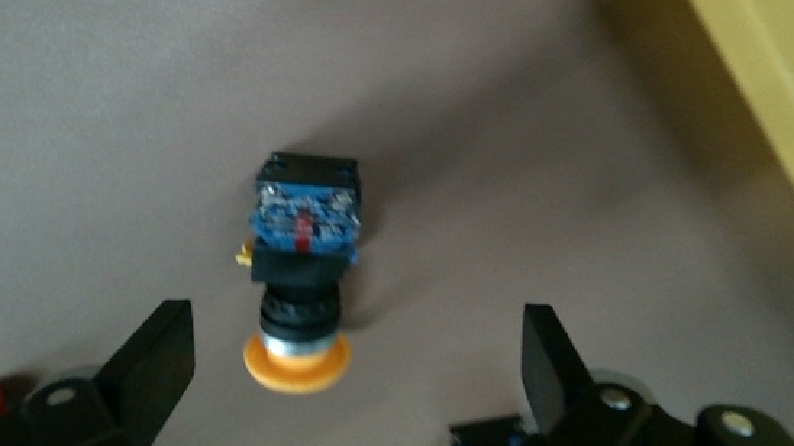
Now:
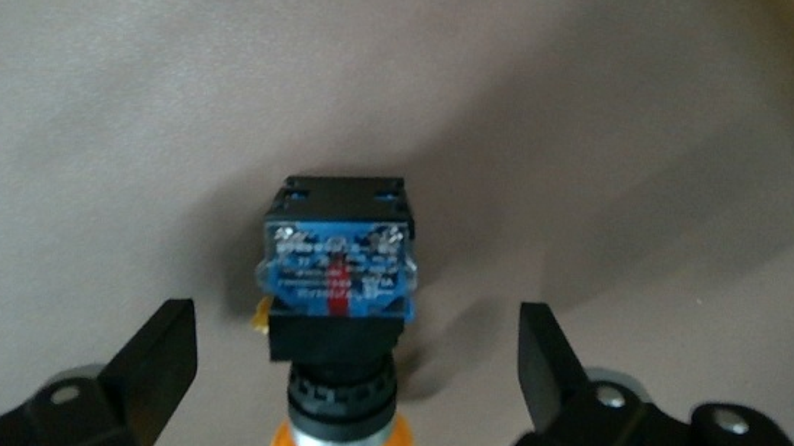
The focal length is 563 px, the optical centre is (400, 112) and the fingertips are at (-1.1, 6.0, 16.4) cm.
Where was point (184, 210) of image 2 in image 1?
[192, 172]
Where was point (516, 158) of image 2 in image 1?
[438, 152]
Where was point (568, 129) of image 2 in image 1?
[477, 134]
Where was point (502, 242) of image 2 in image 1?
[425, 213]
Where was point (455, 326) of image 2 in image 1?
[387, 272]
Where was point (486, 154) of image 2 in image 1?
[417, 147]
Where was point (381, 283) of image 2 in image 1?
[333, 231]
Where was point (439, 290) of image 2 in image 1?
[377, 244]
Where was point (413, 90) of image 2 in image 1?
[368, 98]
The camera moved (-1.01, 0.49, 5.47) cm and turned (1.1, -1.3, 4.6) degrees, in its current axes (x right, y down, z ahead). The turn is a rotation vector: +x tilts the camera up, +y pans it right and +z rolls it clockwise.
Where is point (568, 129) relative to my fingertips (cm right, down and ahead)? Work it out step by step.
Match in image 1: (477, 134)
Lens distortion: small
Without the rotation = (477, 134) rotated by (-1.1, 1.3, -4.6) degrees = (492, 138)
Shift in x = 492 - 568 = -76 px
Pixels from centre = 492 - 400 = 92 px
Depth = (focal length × move right - pixels from centre × move ahead) / shift = (563 × (-1.01) - 92 × 5.47) / (-76) = (-568.63 - 503.24) / (-76) = -1071.87 / (-76) = 14.1 cm
Right of the camera = (x - centre x) × depth / focal length = (568 - 400) × 14.1 / 563 = 4.2 cm
Down from the camera = (y - centre y) × depth / focal length = (129 - 112) × 14.1 / 563 = 0.4 cm
Offset = (right, down, depth) - fingertips = (4.2, 0.4, 14.1) - (-1.1, 6.0, 16.4) = (5.3, -5.6, -2.3) cm
Would closing now pinch that exact spot? no
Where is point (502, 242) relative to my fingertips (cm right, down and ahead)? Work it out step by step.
Match in image 1: (425, 213)
Lens distortion: small
Without the rotation = (425, 213) rotated by (-1.1, 1.3, -4.6) degrees = (446, 221)
Shift in x = 446 - 502 = -56 px
Pixels from centre = 446 - 400 = 46 px
Depth = (focal length × move right - pixels from centre × move ahead) / shift = (563 × (-1.01) - 46 × 5.47) / (-56) = (-568.63 - 251.62) / (-56) = -820.25 / (-56) = 14.6 cm
Right of the camera = (x - centre x) × depth / focal length = (502 - 400) × 14.6 / 563 = 2.6 cm
Down from the camera = (y - centre y) × depth / focal length = (242 - 112) × 14.6 / 563 = 3.4 cm
Offset = (right, down, depth) - fingertips = (2.6, 3.4, 14.6) - (-1.1, 6.0, 16.4) = (3.7, -2.6, -1.8) cm
Would closing now pinch that exact spot? no
